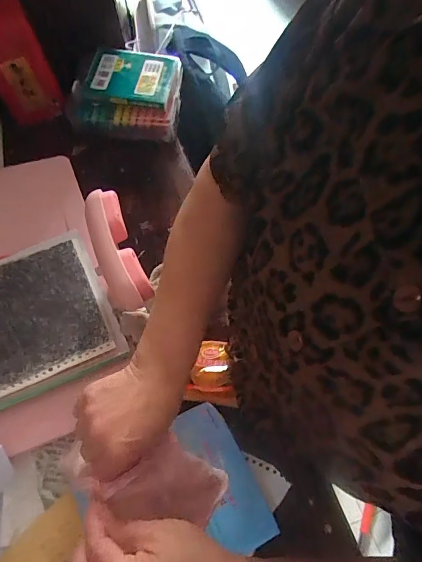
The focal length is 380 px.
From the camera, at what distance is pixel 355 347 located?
229 millimetres

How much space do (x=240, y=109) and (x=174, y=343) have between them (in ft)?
0.693

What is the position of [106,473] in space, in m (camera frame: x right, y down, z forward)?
(-0.094, 0.173, 0.343)

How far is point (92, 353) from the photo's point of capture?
493 millimetres

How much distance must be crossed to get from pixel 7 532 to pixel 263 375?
0.362m

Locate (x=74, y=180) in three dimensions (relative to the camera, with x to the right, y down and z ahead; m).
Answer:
(-0.237, -0.175, 0.661)

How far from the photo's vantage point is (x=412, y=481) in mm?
225

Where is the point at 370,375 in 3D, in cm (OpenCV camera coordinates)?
(9.4, 5.6, 22.6)

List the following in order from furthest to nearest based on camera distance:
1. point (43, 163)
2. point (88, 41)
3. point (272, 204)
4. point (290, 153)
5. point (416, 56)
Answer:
point (88, 41) > point (43, 163) > point (272, 204) > point (290, 153) > point (416, 56)

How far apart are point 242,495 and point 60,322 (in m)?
0.325

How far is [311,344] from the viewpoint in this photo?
257mm

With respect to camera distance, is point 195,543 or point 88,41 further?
point 88,41

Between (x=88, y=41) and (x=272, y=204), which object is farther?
(x=88, y=41)

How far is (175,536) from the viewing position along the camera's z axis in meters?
0.311

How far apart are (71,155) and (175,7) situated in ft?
1.735

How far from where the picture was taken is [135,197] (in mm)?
658

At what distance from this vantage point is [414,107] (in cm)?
18.6

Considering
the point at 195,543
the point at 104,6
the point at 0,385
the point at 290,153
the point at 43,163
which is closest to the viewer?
the point at 290,153

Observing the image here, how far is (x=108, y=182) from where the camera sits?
2.217ft

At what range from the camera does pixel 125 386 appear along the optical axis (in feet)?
1.141

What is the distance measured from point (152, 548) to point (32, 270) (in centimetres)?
38.4

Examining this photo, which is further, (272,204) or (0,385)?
(0,385)

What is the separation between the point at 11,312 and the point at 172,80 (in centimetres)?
46.6
